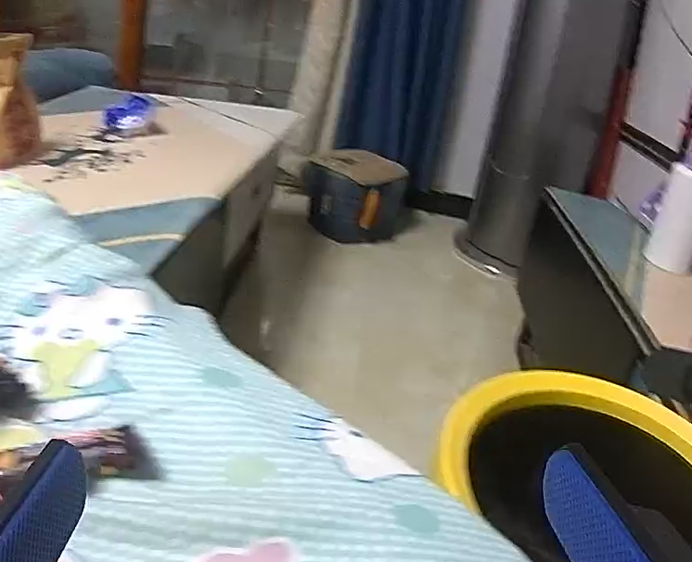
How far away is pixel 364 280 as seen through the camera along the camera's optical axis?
1.66 m

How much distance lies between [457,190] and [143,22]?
151.6 centimetres

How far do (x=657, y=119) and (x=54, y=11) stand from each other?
2507 mm

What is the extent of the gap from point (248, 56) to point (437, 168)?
3.075 ft

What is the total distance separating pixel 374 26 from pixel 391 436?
1427 millimetres

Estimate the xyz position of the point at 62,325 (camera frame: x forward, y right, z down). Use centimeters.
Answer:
(29.2, -15.9, 2.5)

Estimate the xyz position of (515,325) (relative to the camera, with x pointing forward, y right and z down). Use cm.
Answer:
(157.5, 48.3, 12.6)

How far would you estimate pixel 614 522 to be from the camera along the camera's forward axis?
8.1 centimetres

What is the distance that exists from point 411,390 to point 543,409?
0.81 meters

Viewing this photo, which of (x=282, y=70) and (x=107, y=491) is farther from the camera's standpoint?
(x=282, y=70)

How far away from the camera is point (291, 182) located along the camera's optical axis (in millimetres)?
2152

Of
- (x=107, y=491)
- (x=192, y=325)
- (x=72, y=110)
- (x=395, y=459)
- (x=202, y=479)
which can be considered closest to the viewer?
(x=107, y=491)

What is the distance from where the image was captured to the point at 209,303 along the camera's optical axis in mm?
1158

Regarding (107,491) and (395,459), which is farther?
(395,459)

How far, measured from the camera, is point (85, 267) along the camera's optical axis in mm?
341

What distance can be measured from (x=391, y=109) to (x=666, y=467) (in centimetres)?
171.9

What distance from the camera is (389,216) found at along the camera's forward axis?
1907mm

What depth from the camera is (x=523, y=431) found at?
434 mm

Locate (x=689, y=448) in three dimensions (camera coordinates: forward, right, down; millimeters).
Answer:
(396, 287, 136)

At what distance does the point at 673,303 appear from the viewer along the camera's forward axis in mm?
827

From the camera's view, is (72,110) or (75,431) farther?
(72,110)

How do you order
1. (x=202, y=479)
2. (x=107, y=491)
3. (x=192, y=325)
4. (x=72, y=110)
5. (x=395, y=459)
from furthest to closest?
(x=72, y=110) → (x=192, y=325) → (x=395, y=459) → (x=202, y=479) → (x=107, y=491)

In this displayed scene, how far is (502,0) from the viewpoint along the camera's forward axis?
1.86 metres
